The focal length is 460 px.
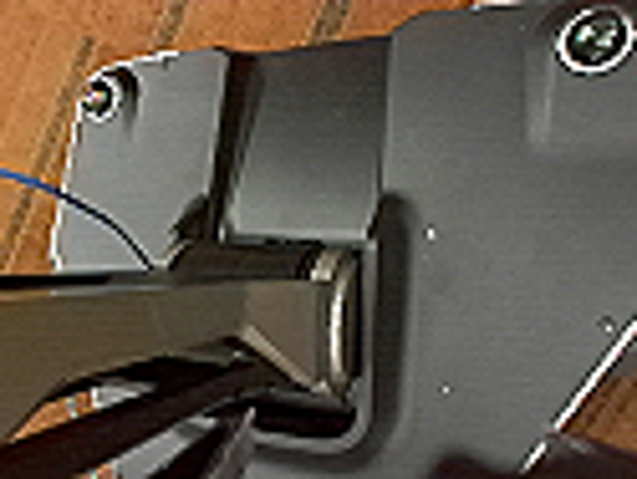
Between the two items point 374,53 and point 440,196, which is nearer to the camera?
point 440,196

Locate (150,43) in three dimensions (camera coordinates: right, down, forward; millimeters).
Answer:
(-325, -380, 893)

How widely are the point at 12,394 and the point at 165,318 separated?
6.5 centimetres

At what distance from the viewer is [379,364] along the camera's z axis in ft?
1.276

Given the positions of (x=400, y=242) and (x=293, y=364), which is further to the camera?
(x=400, y=242)

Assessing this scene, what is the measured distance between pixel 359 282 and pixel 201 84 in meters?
0.313

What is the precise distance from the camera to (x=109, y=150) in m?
0.569

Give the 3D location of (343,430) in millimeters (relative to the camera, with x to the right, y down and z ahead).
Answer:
(21, 159, 381)

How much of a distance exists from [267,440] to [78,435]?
23.4cm

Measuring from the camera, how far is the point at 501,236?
37.9cm

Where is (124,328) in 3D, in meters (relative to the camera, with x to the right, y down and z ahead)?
(-0.080, 0.037, 0.190)

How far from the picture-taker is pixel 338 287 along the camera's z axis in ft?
1.168

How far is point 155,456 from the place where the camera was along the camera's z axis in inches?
18.40

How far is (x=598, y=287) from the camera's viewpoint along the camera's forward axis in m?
0.352

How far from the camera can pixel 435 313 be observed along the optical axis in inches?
15.05

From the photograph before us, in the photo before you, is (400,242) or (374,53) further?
(374,53)

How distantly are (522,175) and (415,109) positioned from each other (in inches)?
4.50

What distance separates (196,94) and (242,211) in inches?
5.84

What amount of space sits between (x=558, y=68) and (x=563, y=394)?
0.264 m

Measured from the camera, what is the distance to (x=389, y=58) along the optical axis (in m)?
0.441

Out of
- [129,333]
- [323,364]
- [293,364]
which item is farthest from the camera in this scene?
[323,364]

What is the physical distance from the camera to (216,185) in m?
0.511

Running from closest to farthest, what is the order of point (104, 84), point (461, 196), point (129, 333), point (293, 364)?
point (129, 333)
point (293, 364)
point (461, 196)
point (104, 84)
